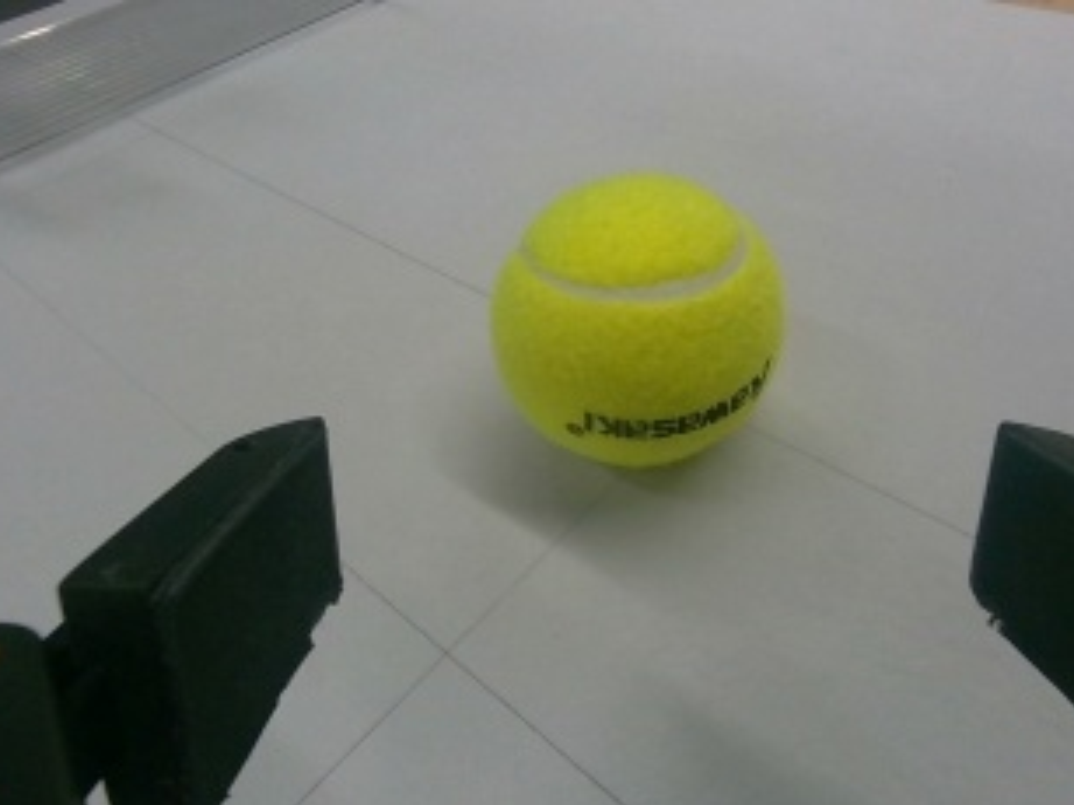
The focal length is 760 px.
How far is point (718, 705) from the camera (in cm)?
15.1
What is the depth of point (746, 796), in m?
0.139
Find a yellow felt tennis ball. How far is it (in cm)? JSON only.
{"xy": [638, 299], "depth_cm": 14.7}
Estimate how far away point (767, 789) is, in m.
0.139
